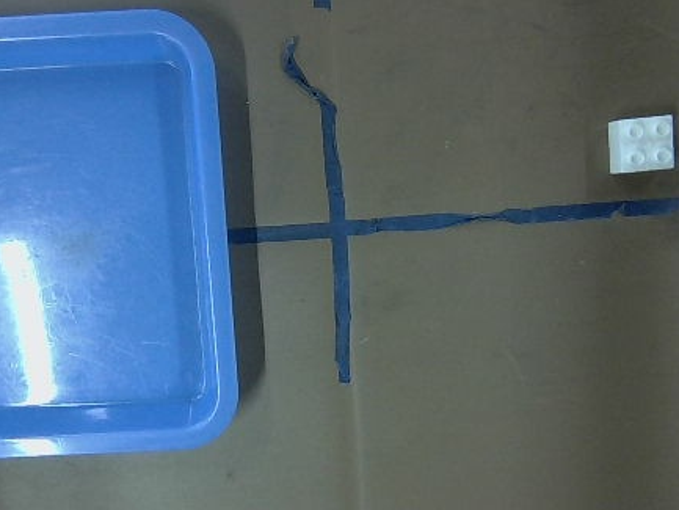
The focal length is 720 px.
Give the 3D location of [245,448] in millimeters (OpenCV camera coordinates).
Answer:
(-63, 129, 480)

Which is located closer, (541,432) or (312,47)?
(312,47)

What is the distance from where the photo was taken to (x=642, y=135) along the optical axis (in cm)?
43.5

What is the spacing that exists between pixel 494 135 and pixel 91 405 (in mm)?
314

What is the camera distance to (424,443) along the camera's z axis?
0.481 m

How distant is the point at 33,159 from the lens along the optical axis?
0.455 metres

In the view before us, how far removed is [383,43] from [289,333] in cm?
19.1

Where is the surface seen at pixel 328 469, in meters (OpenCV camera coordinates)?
(-0.007, 0.145, 0.482)

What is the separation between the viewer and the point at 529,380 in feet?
1.561

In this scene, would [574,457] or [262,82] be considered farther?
[574,457]

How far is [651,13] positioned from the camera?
44.7 centimetres

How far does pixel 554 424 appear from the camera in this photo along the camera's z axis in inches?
18.90

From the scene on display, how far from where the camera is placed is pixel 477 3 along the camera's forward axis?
0.445 m

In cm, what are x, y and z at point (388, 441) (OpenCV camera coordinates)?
(3.2, 12.5, 48.0)

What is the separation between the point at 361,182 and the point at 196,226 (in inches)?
4.23

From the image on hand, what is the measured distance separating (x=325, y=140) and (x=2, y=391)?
0.269 m

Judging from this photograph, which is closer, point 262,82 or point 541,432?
point 262,82

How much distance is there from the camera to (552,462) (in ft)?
1.586

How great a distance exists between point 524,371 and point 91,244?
0.958 ft

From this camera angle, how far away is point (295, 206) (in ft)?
1.507

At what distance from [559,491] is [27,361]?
365 mm
